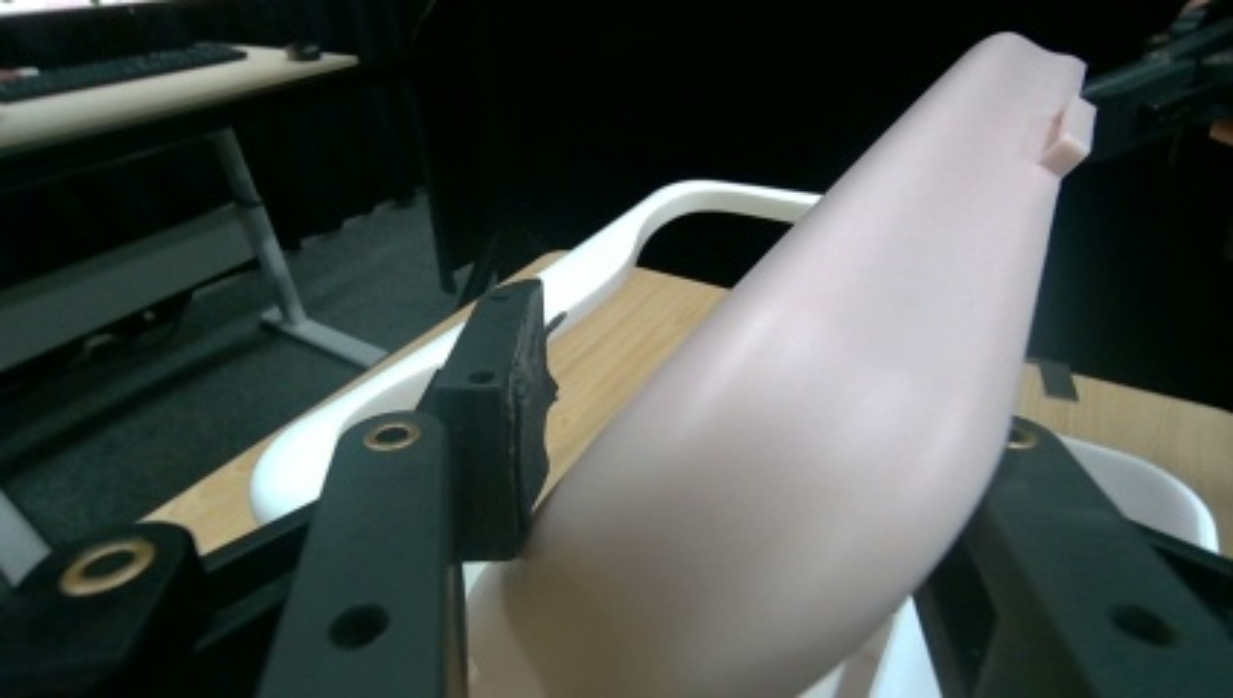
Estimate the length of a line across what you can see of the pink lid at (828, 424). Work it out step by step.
Real size ≈ 3.5 cm
Endpoints: (710, 318), (953, 538)
Size in the image = √((953 - 710)² + (538 - 318)²) = 328 px
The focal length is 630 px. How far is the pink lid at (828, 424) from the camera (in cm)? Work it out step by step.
Distance from the camera = focal length × real size / size in the image = 630 × 3.5 / 328 = 6.7 cm
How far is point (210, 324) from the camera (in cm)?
189.2
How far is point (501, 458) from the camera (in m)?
0.082
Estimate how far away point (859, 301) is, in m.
0.076
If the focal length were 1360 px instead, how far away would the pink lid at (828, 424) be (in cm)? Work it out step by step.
Distance from the camera = focal length × real size / size in the image = 1360 × 3.5 / 328 = 14.5 cm
